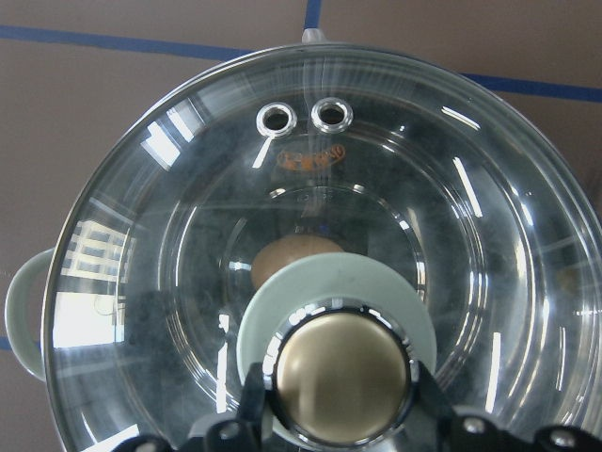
Q1. From where this photo was taken, how far away is the spot at 356,284 (centimeters)? Digits only.
A1. 14.7

Q2. Could you estimate how far the spot at 568,264 is from the camera (centimeters)? Digits only.
A2. 19.0

Q3. Find the distance between the spot at 61,177 and the camera. Report lengths in centimeters. Digits only.
A3. 32.9

Q4. Depth to the spot at 330,431, please. Report lengths in centimeters. Digits only.
A4. 12.5

